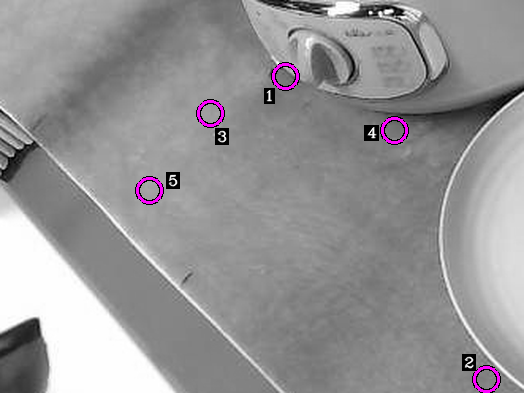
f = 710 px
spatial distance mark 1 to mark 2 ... 25.2 centimetres
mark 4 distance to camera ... 44.3 centimetres
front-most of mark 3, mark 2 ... Mark 2
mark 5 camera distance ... 50.9 centimetres
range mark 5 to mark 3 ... 7.1 centimetres
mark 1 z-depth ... 50.4 centimetres
